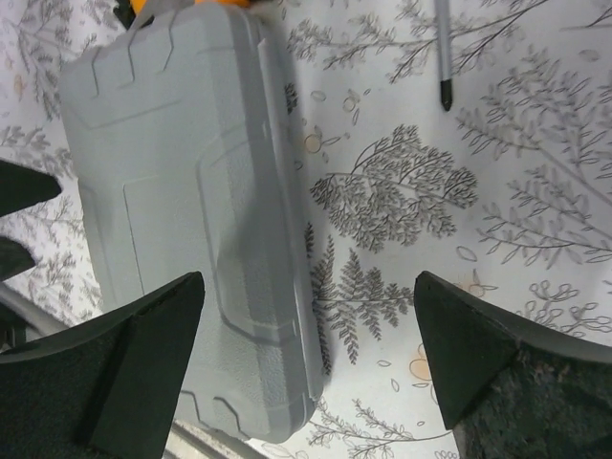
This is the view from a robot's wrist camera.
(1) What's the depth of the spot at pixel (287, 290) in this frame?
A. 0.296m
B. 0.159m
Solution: B
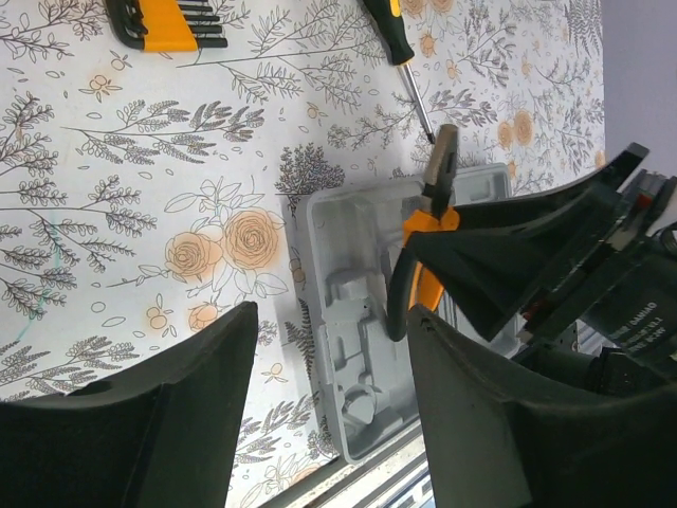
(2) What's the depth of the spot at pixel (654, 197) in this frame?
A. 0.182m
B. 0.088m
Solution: A
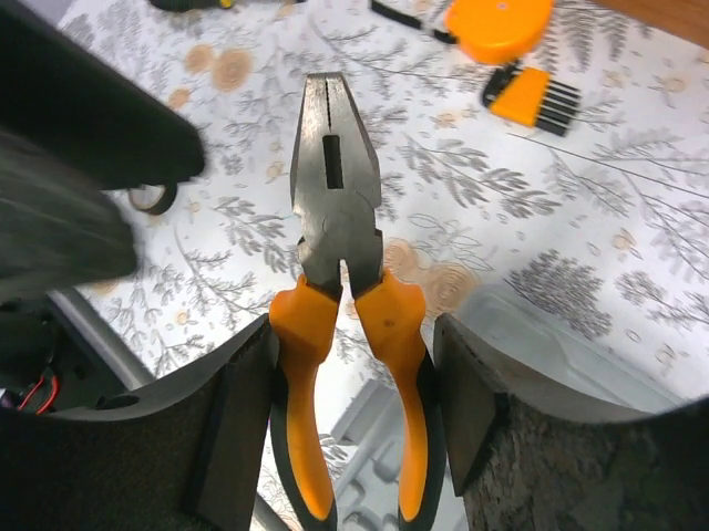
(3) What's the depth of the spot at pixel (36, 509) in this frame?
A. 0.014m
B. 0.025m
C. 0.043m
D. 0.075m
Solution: C
